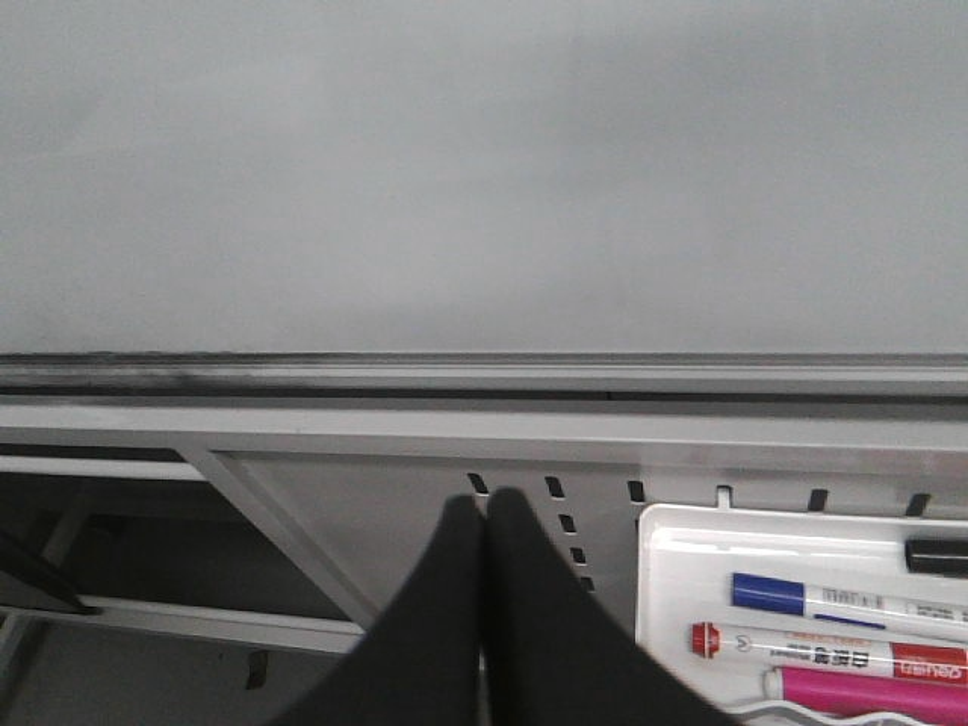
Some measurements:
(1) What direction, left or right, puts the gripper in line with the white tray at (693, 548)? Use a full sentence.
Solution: To reach the white tray at (693, 548), the hand has to go right.
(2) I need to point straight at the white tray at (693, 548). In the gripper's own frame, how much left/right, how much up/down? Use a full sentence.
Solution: The gripper should go 9.8 centimetres to the right and 14.1 centimetres down.
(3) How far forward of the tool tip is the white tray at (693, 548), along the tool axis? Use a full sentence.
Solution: The axial distance from the jaws to the white tray at (693, 548) is 19.5 centimetres.
